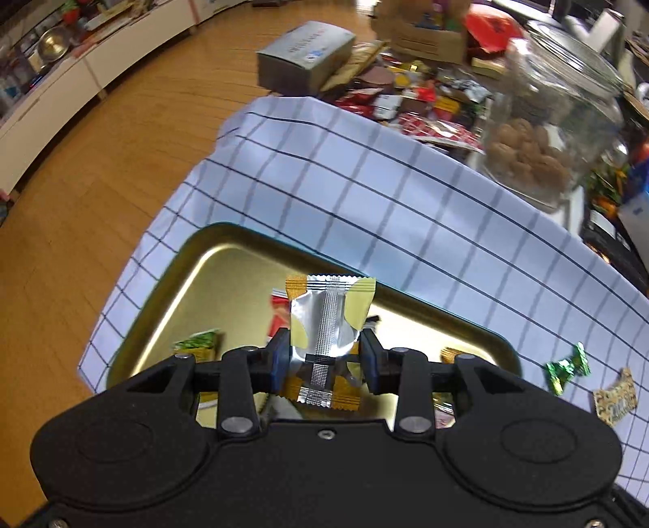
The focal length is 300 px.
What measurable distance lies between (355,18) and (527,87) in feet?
5.29

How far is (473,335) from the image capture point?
0.21 meters

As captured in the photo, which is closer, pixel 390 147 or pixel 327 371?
pixel 327 371

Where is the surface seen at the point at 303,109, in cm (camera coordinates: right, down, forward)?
(-2.4, -15.0, 26.5)

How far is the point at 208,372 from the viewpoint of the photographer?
8.8 centimetres

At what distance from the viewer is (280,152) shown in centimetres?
27.0

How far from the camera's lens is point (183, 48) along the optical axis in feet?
4.00

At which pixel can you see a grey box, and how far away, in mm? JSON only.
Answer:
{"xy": [304, 56], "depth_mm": 290}

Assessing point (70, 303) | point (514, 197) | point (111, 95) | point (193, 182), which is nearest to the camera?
point (514, 197)

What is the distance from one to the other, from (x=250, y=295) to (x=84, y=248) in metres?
0.76

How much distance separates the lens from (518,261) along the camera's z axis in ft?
0.77

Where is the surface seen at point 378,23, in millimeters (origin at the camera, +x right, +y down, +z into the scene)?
(83, -395, 374)

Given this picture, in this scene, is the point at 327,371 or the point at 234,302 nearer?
the point at 327,371

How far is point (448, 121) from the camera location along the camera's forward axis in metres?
0.31

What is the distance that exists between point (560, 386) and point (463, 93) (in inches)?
13.55

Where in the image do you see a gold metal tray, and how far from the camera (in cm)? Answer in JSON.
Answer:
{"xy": [194, 276], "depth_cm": 26.9}

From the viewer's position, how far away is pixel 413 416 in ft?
0.20

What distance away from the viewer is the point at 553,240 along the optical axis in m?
0.22

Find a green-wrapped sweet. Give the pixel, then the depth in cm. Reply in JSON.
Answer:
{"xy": [196, 343], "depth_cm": 21.9}

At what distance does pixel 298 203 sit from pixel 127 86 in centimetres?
154.8
